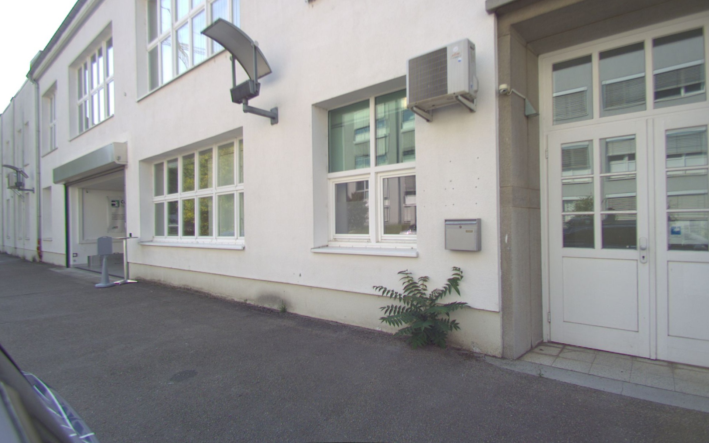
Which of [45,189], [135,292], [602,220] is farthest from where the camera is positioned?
[45,189]

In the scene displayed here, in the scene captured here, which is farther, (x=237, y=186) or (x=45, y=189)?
(x=45, y=189)

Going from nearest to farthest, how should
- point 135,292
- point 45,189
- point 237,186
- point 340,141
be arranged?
point 340,141
point 237,186
point 135,292
point 45,189

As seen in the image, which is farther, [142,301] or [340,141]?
[142,301]

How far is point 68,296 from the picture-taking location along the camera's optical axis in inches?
299

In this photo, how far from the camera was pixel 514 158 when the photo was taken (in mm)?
3666

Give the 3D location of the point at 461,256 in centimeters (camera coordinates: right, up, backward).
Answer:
(120, -37, -394)

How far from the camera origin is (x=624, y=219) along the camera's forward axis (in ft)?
22.9

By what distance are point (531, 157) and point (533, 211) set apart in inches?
21.9

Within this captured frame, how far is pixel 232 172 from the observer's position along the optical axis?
7839 millimetres

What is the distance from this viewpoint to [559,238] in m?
4.10

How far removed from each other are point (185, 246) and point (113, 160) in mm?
4131

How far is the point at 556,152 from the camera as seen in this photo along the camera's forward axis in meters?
4.11

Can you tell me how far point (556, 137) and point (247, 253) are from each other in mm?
4938

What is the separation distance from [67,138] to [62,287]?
7.42 m

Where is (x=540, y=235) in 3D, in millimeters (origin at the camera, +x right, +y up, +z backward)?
(2147, -163, -4123)

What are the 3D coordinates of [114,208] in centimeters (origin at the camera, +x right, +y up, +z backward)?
(-991, 47, -1556)

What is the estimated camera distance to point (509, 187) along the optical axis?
371 centimetres

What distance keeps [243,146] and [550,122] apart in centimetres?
562

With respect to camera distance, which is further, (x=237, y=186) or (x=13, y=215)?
(x=13, y=215)

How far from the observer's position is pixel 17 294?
8348 millimetres

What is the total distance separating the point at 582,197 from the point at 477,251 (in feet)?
4.34

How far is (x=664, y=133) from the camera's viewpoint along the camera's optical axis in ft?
11.5
